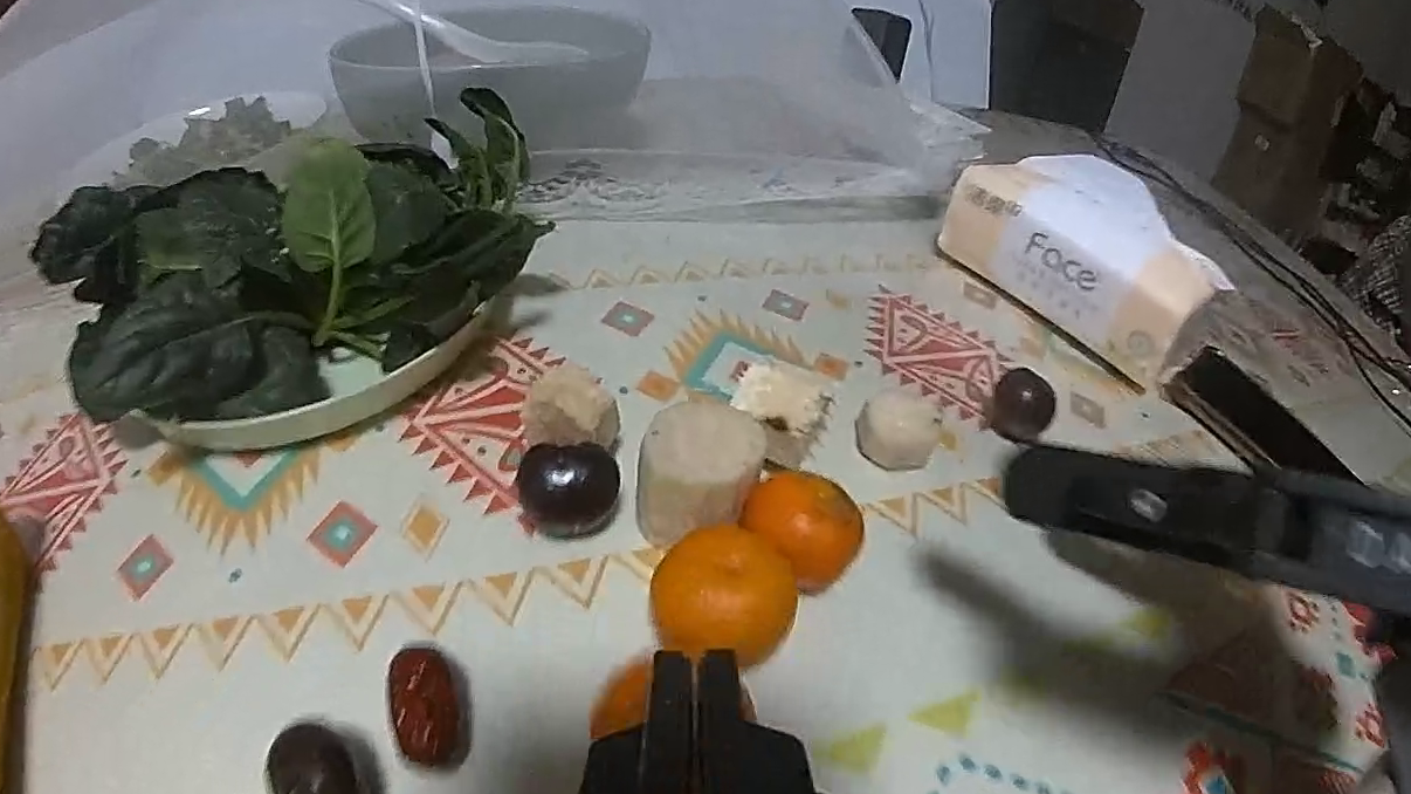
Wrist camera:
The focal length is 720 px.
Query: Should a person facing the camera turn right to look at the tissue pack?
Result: no
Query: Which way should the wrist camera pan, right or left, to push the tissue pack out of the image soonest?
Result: left
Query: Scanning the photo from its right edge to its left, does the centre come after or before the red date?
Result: before
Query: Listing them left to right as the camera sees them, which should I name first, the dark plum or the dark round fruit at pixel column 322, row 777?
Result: the dark round fruit
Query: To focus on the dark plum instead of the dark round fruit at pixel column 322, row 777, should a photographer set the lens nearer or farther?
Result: farther
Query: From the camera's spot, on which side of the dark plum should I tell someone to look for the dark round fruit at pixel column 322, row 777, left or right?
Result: left
